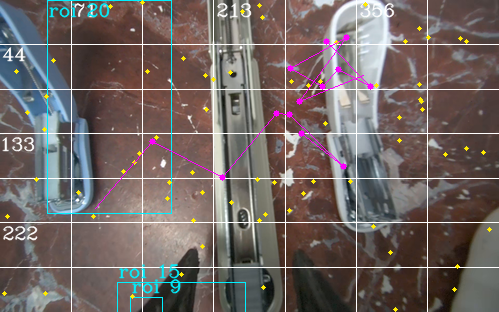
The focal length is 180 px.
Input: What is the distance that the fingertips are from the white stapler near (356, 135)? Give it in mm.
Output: 90
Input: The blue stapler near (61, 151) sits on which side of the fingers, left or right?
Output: left
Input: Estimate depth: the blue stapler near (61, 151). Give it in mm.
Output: 107
